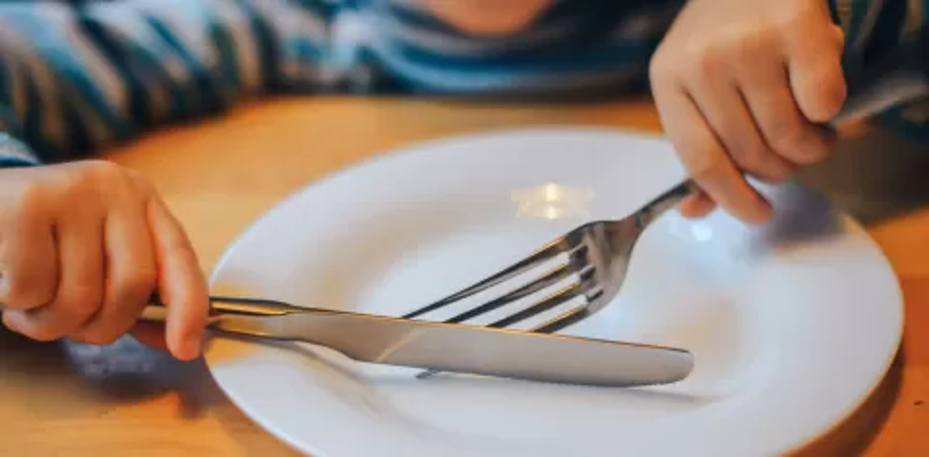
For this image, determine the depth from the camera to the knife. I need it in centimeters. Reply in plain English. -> Somewhere near 47.1 centimetres.
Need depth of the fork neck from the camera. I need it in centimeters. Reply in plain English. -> Maybe 53.1 centimetres.
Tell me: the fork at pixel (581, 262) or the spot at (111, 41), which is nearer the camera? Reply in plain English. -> The fork at pixel (581, 262) sits closer.
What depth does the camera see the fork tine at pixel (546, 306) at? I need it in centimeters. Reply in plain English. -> It's about 50.1 centimetres away.
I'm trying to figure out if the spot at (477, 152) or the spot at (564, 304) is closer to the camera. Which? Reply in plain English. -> The spot at (564, 304) sits closer.
